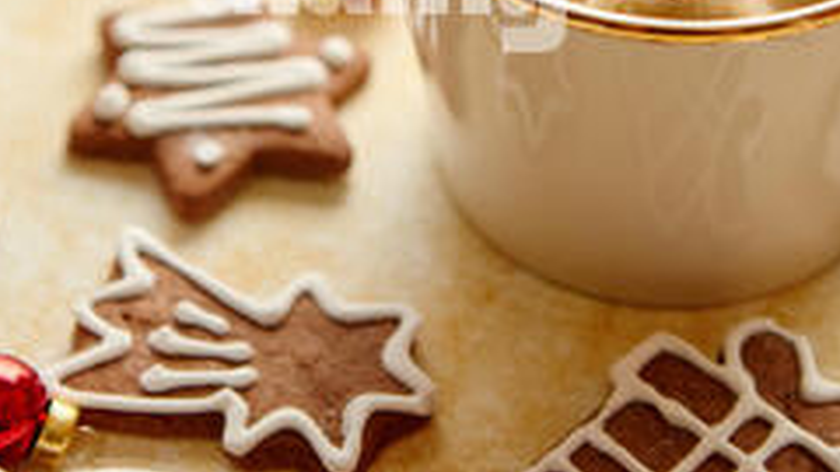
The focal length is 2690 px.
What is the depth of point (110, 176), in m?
0.44
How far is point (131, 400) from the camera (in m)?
0.41
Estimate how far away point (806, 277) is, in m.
0.42
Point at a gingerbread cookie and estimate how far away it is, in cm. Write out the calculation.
Pixel: (246, 365)
Edge pixels: (78, 333), (432, 403)
Size in pixels = √((432 − 78)² + (403 − 333)²) = 361 px
True size ≈ 5.5 cm
Depth = focal length × true size / size in pixels = 2690 × 5.5 / 361 = 41.0 cm
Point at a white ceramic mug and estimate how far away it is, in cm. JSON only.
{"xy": [698, 92], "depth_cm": 37.9}
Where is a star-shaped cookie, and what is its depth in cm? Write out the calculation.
Pixel: (218, 99)
Edge pixels: (89, 103), (365, 78)
Size in pixels = √((365 − 89)² + (103 − 78)²) = 277 px
True size ≈ 4.6 cm
Depth = focal length × true size / size in pixels = 2690 × 4.6 / 277 = 44.7 cm
